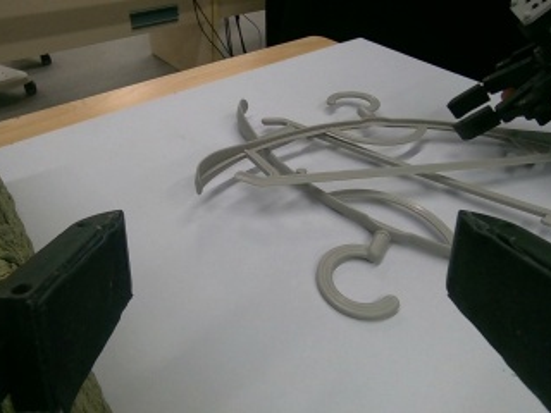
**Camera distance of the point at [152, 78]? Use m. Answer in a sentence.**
From where the picture was taken, the point at [152, 78] is about 1.816 metres away.

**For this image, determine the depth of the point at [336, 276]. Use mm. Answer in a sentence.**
Along the camera's viewing axis, the point at [336, 276] is 286 millimetres out.

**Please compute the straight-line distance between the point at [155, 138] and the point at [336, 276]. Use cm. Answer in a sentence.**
The straight-line distance between the point at [155, 138] and the point at [336, 276] is 24.5 centimetres.

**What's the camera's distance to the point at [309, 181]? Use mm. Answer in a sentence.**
In this image, the depth of the point at [309, 181] is roughly 342 millimetres.

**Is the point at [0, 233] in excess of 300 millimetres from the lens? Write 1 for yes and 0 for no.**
0

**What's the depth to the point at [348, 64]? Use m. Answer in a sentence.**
Seen from the camera, the point at [348, 64] lies at a depth of 0.593 metres.

